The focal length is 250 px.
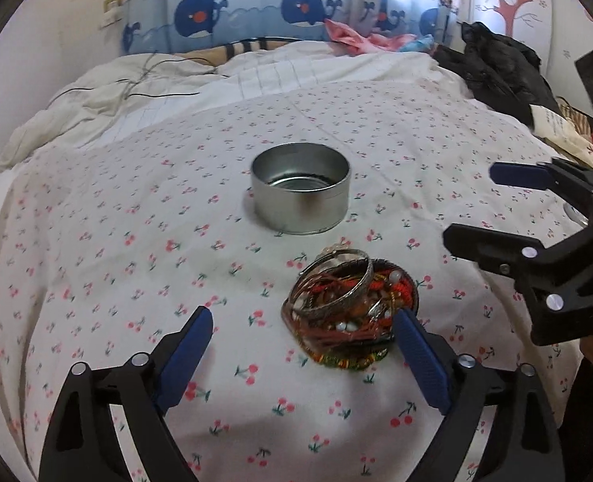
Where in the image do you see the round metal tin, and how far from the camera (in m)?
[301, 192], 0.198 m

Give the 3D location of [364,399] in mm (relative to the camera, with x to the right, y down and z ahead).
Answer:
(41, 95, 122)

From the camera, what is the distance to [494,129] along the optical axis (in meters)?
0.40

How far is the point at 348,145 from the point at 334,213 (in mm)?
158

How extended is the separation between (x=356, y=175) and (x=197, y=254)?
201mm

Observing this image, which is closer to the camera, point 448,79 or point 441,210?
point 441,210

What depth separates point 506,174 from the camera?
5.33 inches

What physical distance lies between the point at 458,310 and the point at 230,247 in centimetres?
20.1

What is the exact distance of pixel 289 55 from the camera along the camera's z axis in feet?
2.44

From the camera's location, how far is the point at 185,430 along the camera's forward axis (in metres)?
0.10

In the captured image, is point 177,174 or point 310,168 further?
point 177,174

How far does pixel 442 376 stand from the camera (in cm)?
6.1

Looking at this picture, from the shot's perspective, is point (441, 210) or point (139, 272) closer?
point (139, 272)

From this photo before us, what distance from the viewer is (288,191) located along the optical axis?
0.650 ft

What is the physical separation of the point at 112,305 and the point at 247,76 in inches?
25.86

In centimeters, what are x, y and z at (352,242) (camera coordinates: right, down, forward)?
(5.2, 0.1, 22.4)

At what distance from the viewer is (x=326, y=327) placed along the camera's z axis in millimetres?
150

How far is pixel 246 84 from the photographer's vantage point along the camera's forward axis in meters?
0.57

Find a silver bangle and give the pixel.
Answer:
(335,286)
